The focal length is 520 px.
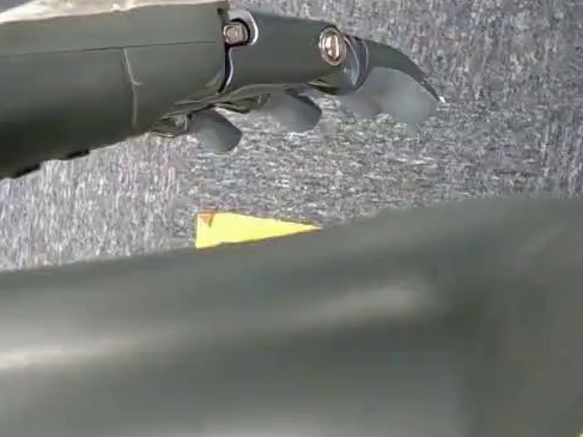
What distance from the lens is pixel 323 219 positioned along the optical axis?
0.653 m

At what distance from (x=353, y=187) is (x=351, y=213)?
0.033m

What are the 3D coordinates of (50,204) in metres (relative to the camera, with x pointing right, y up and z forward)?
(-0.411, 0.024, 0.875)

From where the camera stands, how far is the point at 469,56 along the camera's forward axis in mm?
580

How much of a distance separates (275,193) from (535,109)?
32.3cm

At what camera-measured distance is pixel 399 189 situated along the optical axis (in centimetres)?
61.1

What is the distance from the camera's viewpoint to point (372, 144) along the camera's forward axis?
24.73 inches

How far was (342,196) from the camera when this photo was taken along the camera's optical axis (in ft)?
2.109

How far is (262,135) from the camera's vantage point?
2.274 ft

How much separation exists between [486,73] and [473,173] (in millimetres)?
110

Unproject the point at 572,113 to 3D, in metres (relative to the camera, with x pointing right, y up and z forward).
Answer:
(0.291, 0.109, 0.532)

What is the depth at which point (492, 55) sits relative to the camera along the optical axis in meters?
0.570

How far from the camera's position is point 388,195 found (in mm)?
617

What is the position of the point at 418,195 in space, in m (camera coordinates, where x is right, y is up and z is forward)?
(0.148, 0.026, 0.600)

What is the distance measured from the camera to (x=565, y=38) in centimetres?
53.9
